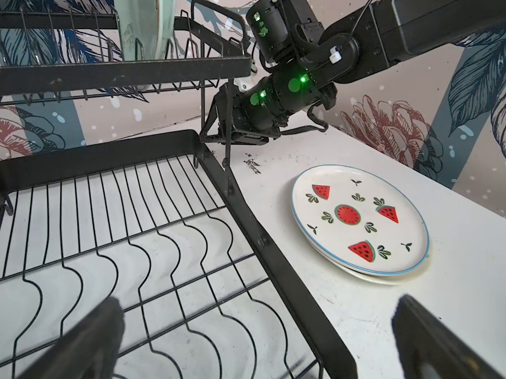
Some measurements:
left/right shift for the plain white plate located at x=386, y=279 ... 17.1 cm to the right
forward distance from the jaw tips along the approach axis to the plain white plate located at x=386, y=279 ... 18.9 cm
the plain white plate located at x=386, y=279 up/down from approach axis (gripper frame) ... 21.8 cm down
